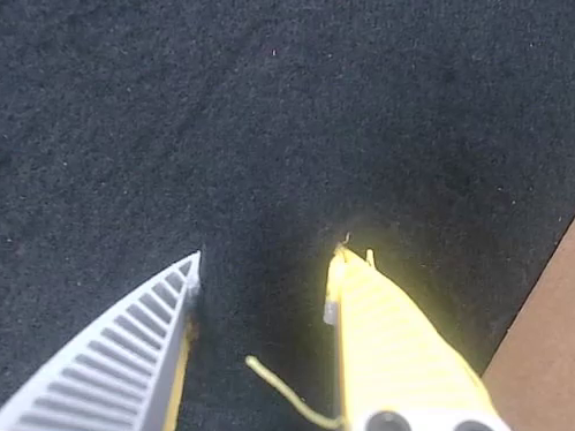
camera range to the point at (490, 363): 0.185 meters
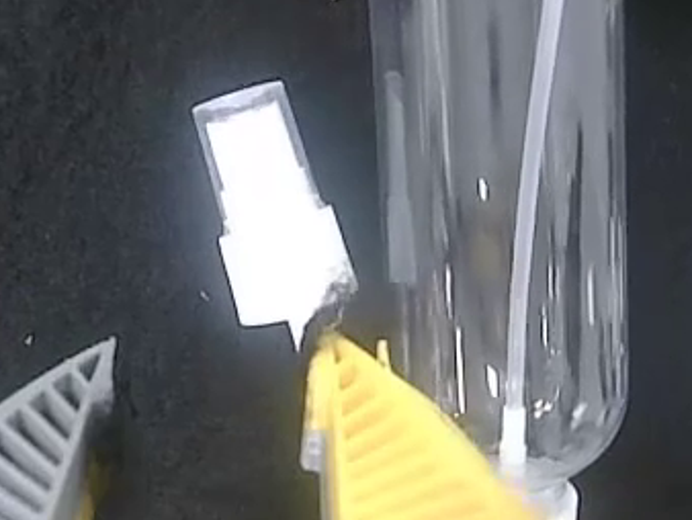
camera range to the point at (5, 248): 0.173 meters
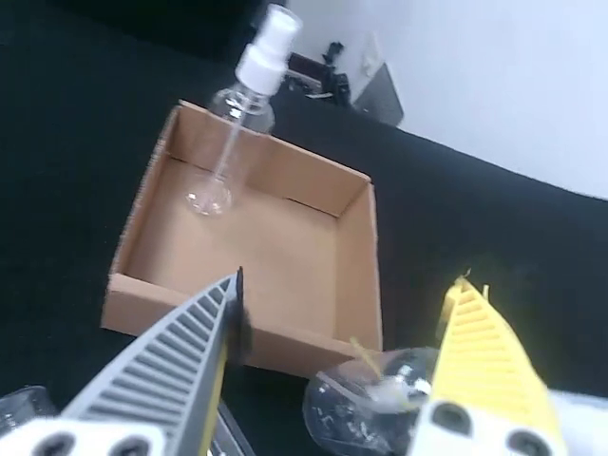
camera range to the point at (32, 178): 0.278 meters
